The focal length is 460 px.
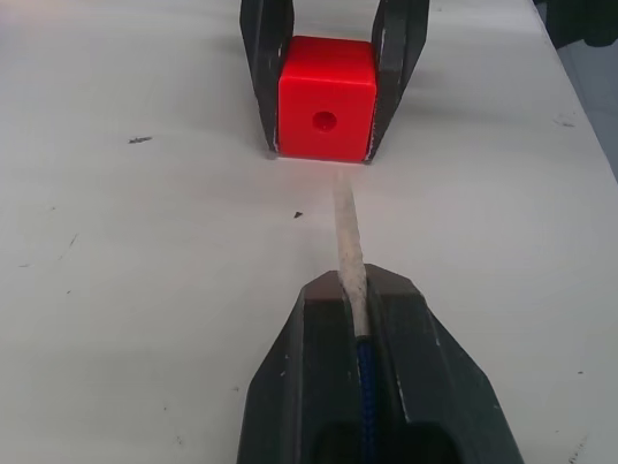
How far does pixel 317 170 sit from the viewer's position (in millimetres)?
151

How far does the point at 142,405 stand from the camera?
98 millimetres

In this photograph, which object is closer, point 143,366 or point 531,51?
point 143,366

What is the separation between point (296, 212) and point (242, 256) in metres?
0.023

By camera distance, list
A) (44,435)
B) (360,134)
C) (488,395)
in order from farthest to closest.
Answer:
(360,134) > (44,435) > (488,395)

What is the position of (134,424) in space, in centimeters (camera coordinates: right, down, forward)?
(-3.8, 4.1, 9.6)

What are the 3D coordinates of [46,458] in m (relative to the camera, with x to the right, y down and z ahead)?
(-0.054, 0.047, 0.092)

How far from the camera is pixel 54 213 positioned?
0.134 m

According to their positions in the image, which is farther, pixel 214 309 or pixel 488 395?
pixel 214 309

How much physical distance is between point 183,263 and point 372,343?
6.7 centimetres

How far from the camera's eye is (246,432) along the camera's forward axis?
0.200ft

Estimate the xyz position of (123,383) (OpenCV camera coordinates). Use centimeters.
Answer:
(-4.2, 3.4, 10.1)

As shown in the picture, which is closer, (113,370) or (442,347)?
(442,347)

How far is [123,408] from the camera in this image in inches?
3.85

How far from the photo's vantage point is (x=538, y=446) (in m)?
0.098

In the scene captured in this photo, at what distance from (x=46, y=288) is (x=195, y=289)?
0.129 ft

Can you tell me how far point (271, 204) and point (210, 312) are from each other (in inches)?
1.61

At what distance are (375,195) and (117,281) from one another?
0.264ft

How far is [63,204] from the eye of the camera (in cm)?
13.7

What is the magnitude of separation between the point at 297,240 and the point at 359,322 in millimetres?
54

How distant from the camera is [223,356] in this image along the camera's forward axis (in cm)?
10.6

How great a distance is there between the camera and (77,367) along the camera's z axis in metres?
0.103

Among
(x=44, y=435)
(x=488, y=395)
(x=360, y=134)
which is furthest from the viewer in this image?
(x=360, y=134)
